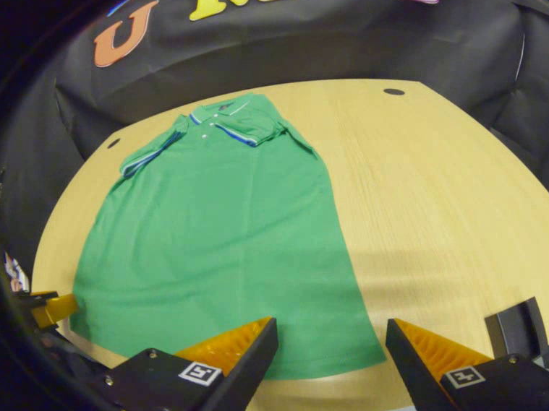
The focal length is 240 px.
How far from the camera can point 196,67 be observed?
0.586m

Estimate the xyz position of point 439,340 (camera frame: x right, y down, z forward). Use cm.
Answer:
(8.3, 8.4, 8.1)

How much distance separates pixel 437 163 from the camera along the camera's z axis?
0.885 feet

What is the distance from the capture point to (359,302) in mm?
170

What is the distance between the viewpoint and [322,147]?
0.338m

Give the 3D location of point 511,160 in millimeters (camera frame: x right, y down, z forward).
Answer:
(404, -106, 243)

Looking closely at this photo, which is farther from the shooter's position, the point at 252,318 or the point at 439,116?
the point at 439,116

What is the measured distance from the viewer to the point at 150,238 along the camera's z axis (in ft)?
0.896

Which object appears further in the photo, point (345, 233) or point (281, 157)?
point (281, 157)

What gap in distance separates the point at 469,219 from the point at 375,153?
0.171m

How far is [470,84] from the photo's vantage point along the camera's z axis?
1.506ft

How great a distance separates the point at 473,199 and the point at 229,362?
0.315m

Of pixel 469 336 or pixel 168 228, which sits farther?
pixel 168 228

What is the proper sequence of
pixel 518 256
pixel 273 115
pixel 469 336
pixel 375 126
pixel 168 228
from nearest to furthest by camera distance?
pixel 469 336, pixel 518 256, pixel 168 228, pixel 375 126, pixel 273 115

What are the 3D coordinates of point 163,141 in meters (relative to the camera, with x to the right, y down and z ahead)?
(-0.250, -0.157, 0.450)

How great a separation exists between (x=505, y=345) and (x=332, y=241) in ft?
0.664

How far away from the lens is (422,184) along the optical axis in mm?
248

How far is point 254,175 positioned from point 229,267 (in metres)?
0.149

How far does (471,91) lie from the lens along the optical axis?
47.5cm

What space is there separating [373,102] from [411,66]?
320 millimetres

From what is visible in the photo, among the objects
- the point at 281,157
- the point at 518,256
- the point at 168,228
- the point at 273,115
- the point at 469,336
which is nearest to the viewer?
the point at 469,336

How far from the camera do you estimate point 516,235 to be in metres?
0.159

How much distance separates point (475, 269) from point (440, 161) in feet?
0.641
